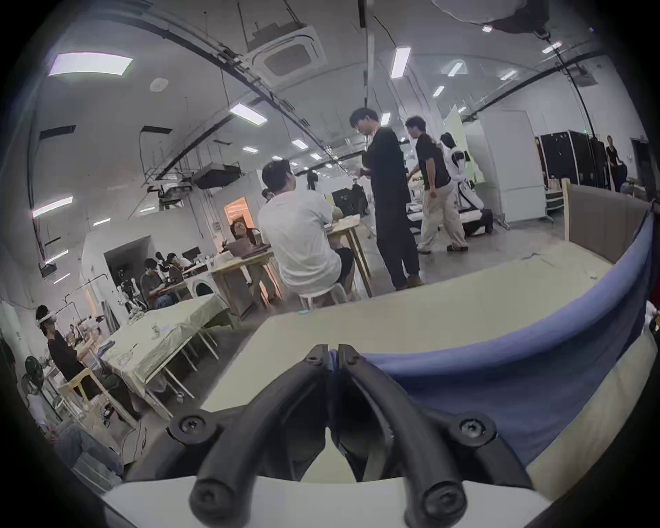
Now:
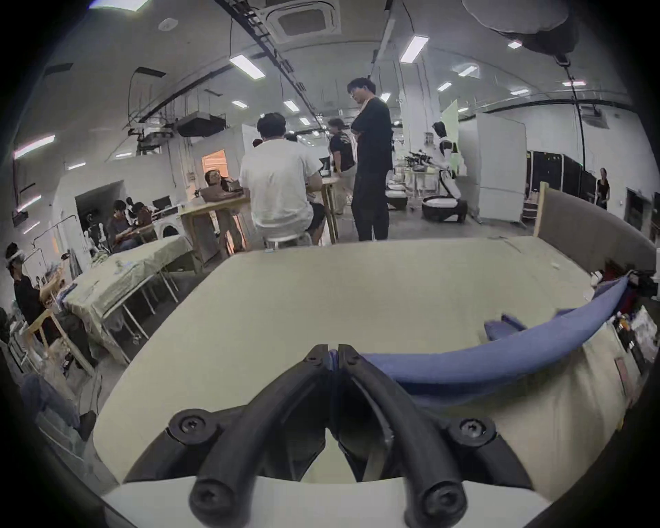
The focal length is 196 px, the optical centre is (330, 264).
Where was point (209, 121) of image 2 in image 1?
[224, 171]
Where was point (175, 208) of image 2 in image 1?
[205, 266]
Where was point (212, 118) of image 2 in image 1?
[226, 168]
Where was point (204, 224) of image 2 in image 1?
[235, 277]
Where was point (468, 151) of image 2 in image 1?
[480, 155]
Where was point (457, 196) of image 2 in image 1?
[479, 206]
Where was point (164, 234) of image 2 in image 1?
[198, 292]
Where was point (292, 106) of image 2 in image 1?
[300, 144]
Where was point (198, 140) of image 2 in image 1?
[217, 190]
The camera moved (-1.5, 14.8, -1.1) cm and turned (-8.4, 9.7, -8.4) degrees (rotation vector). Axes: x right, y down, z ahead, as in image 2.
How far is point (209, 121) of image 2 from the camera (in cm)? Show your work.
In image 1: (224, 171)
Lens distortion: too large to triangulate
Estimated depth ≈ 422.5 cm
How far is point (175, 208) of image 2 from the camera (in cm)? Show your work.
In image 1: (205, 266)
Lens distortion: too large to triangulate
Estimated depth ≈ 174.1 cm
